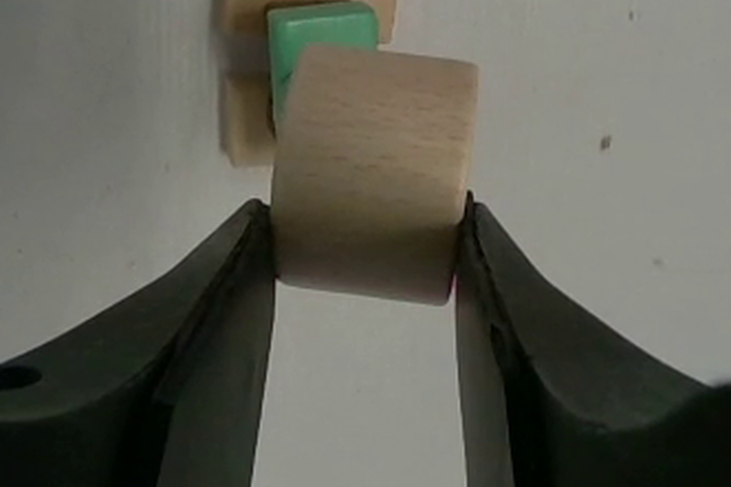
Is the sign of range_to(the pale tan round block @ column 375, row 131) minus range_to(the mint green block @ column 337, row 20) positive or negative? negative
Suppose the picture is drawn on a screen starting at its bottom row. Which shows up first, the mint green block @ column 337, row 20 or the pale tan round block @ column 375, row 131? the pale tan round block
